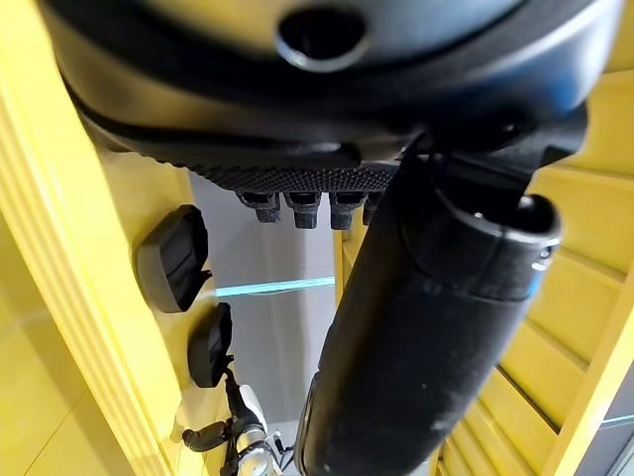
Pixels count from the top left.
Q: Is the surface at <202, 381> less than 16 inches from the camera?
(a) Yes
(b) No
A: b
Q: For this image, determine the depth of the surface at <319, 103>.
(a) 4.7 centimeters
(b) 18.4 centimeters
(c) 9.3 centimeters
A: a
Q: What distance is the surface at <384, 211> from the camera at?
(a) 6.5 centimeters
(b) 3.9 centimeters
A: a
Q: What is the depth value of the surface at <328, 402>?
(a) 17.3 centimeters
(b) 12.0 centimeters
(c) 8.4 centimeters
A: c
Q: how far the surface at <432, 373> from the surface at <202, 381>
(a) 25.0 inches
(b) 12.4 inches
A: a
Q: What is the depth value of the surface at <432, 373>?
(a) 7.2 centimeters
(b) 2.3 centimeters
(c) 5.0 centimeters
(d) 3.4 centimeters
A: a
